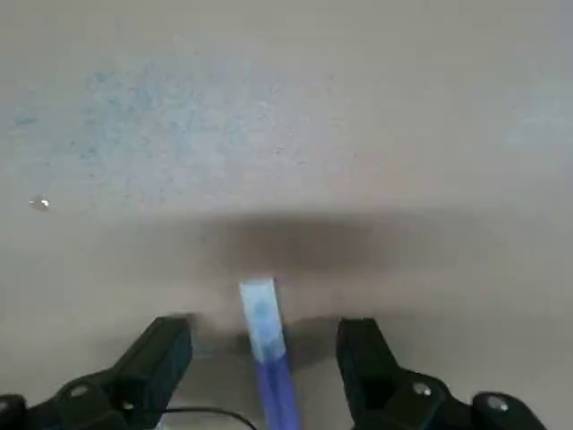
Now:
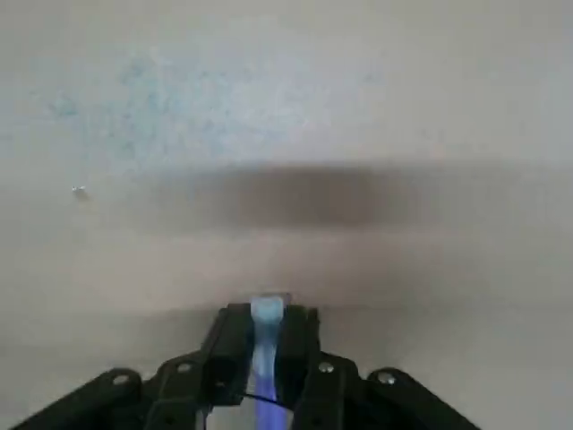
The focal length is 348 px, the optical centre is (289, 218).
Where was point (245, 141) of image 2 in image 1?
[212, 141]
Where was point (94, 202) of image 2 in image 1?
[53, 212]
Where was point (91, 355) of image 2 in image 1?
[46, 387]
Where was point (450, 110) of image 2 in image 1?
[412, 102]
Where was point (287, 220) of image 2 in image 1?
[259, 221]
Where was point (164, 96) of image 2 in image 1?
[127, 100]
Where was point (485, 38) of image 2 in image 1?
[437, 34]
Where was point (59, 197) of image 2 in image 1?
[14, 209]
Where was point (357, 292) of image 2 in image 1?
[337, 293]
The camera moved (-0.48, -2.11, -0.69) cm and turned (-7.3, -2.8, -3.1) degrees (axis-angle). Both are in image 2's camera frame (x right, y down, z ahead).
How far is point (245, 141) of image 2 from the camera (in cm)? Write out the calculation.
In image 1: (212, 141)
Lens distortion: small
Corrected for the turn = (212, 141) rotated by (7.3, 2.8, 3.1) degrees = (233, 90)
Shift in y = 90 − 141 = -51 px
Pixels from centre = 90 − 218 = -128 px
Depth = (focal length × move down − pixels from centre × move ahead) ÷ shift = (348 × (-2.11) − (-128) × (-0.69)) ÷ (-51) = (-734.28 − 88.32) ÷ (-51) = -822.6 ÷ (-51) = 16.1 cm
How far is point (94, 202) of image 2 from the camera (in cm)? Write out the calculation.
In image 1: (53, 212)
Lens distortion: small
Corrected for the turn = (53, 212) rotated by (7.3, 2.8, 3.1) degrees = (76, 156)
Shift in y = 156 − 202 = -46 px
Pixels from centre = 156 − 218 = -62 px
Depth = (focal length × move down − pixels from centre × move ahead) ÷ shift = (348 × (-2.11) − (-62) × (-0.69)) ÷ (-46) = (-734.28 − 42.78) ÷ (-46) = -777.06 ÷ (-46) = 16.9 cm
